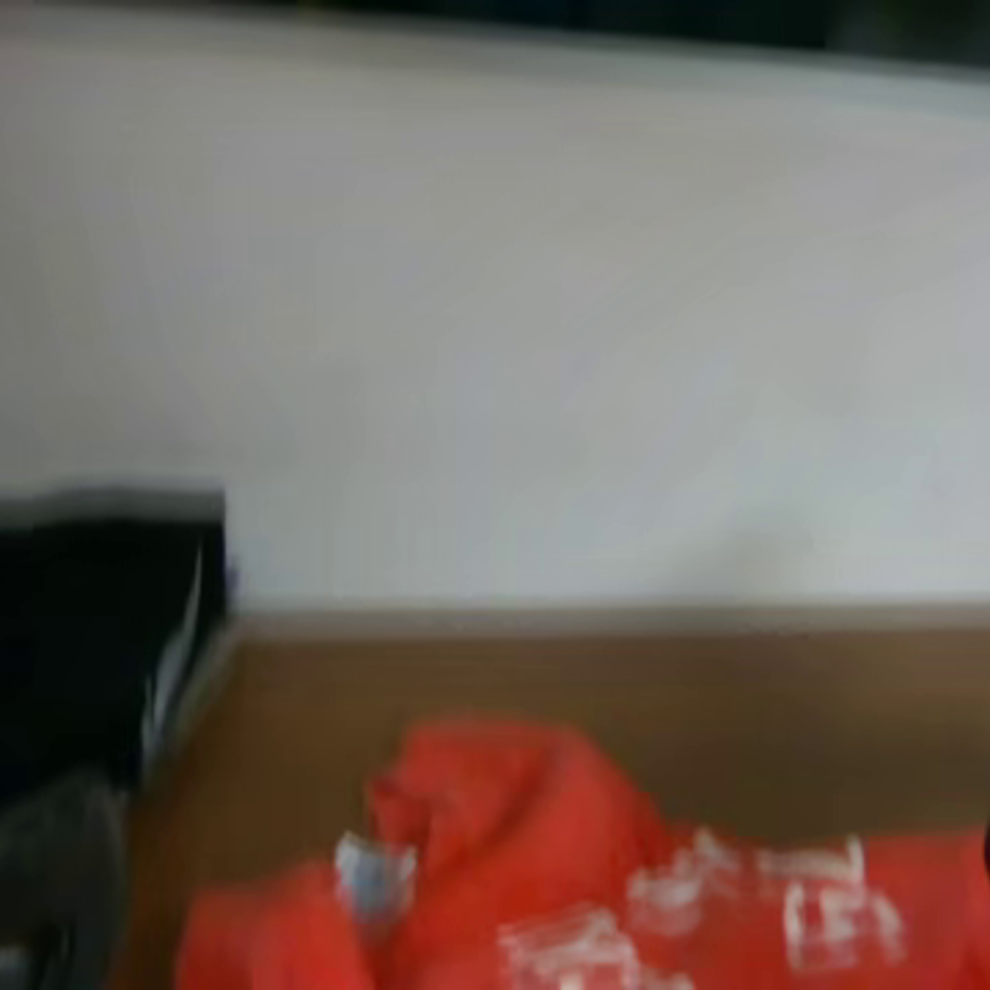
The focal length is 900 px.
lateral move to align with the shirt at x=482, y=809: Left by 41 millimetres
